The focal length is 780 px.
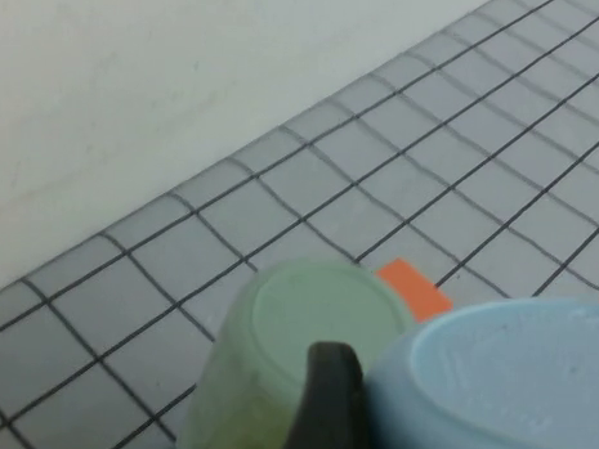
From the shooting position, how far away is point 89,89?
36.6 cm

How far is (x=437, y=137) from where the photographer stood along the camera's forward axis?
21.03 inches

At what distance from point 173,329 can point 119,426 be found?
0.061m

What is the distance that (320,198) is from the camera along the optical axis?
1.570 ft

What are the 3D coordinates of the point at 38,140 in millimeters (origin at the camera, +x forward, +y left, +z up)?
(360, 121, 39)

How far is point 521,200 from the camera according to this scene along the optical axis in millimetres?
494

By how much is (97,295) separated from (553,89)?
0.381 m

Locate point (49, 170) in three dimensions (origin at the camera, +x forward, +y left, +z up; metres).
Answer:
(0.380, 0.122, 0.026)

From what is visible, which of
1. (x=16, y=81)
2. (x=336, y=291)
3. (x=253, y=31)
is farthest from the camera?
(x=253, y=31)

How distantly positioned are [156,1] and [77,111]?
0.209 ft

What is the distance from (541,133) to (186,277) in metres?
0.278

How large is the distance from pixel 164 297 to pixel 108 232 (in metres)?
0.055

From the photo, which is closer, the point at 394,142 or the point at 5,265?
the point at 5,265

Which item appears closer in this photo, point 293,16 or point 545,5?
point 293,16

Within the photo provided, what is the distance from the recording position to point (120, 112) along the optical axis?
15.56 inches

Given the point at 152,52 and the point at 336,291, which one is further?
the point at 152,52

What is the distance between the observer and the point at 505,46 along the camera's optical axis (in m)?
0.637

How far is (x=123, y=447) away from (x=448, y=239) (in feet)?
0.714

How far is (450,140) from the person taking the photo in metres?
0.533

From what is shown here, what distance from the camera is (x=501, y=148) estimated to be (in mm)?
534

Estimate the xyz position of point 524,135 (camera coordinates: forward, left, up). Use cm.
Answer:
(54.7, -15.5, 6.1)

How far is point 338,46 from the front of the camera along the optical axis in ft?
1.726

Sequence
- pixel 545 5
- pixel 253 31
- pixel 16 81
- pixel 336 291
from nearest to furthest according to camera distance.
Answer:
pixel 336 291
pixel 16 81
pixel 253 31
pixel 545 5
